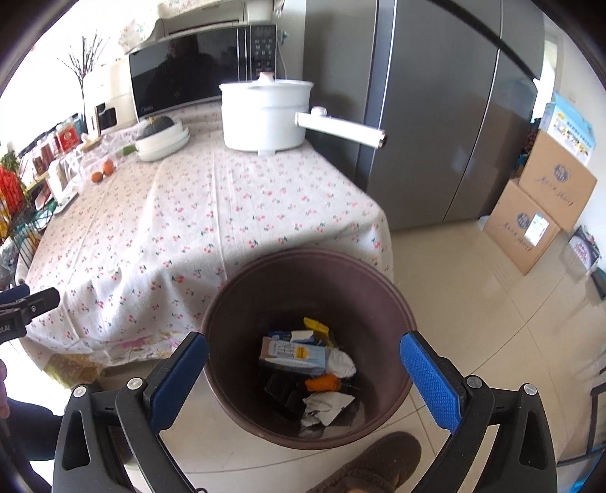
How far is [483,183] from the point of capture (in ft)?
2.308

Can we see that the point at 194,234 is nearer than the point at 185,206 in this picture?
Yes

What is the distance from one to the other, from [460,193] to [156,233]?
3.060 ft

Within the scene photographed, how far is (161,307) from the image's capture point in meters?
0.288

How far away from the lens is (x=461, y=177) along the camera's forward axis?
0.642m

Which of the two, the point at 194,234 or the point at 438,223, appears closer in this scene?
the point at 194,234

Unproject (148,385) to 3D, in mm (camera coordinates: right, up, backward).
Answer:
(-57, -43, -62)

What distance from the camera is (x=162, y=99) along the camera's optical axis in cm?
46.1

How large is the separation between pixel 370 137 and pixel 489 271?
2.362ft

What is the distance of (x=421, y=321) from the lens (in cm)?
57.0

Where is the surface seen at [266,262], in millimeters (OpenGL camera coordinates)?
(-53, 5, -314)

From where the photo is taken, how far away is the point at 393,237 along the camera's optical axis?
2.529 feet

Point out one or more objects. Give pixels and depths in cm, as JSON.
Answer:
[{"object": "bin", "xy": [235, 303], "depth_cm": 30.4}]

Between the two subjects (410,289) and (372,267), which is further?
(410,289)

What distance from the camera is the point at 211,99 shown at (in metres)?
0.533

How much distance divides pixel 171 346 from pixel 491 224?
126.8 centimetres

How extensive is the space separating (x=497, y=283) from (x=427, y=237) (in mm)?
349

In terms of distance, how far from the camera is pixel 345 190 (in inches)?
15.77
